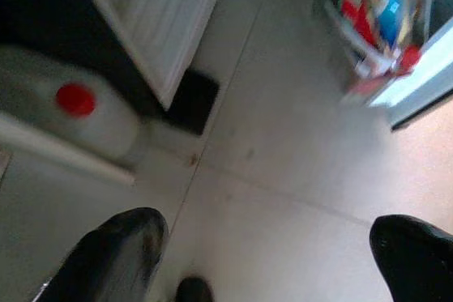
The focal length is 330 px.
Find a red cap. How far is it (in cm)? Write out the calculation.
Pixel: (78, 99)
Edge pixels: (76, 82), (76, 117)
Size in the image = 117 − 82 = 35 px
Real size ≈ 4.8 cm
Distance = focal length × real size / size in the image = 330 × 4.8 / 35 = 45.3 cm
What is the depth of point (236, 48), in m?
0.679
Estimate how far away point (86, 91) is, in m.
0.465
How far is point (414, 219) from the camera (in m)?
0.089
